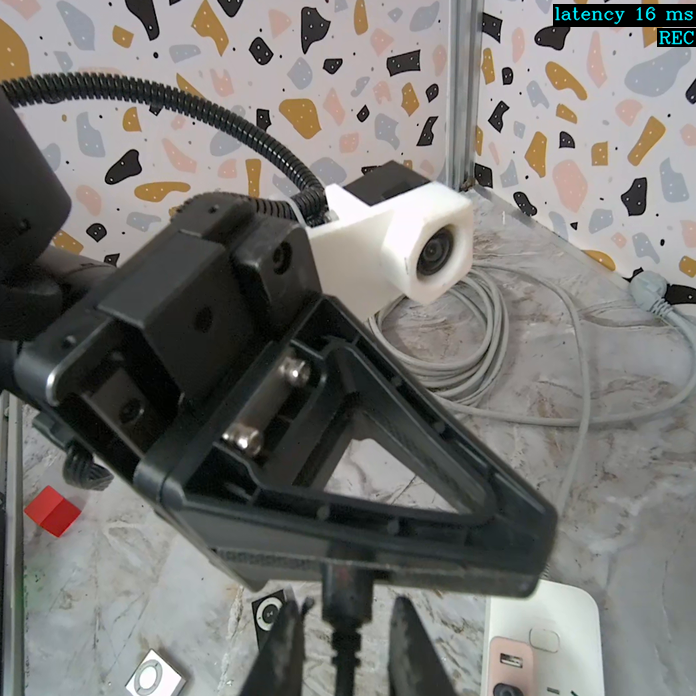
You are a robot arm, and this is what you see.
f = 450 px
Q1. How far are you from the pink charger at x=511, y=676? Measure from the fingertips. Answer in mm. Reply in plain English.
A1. The pink charger at x=511, y=676 is located 223 mm from the end effector's fingertips.

